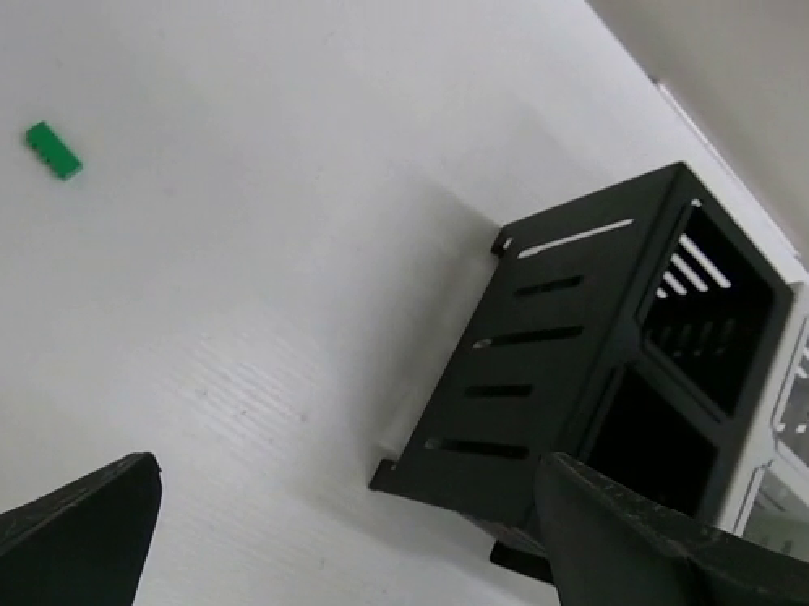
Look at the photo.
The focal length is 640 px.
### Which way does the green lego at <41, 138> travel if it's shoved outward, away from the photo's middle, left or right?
left

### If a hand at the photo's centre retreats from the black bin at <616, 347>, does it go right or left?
left

